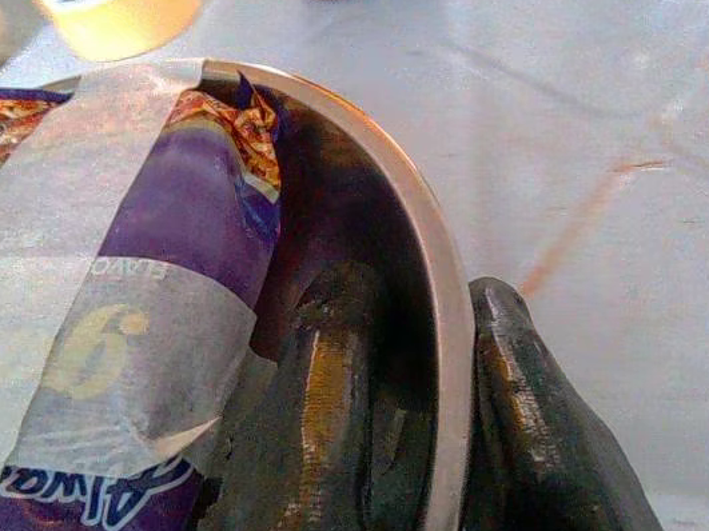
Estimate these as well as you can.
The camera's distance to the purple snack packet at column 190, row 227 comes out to nine centimetres.
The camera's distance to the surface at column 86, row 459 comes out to seven centimetres.
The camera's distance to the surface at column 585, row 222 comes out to twelve centimetres.
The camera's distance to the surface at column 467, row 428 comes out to seven centimetres.
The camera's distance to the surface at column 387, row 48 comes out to seventeen centimetres.
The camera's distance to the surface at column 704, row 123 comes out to thirteen centimetres.
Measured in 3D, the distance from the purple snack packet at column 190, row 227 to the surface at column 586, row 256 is eight centimetres.
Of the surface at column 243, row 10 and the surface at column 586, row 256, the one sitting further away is the surface at column 243, row 10.
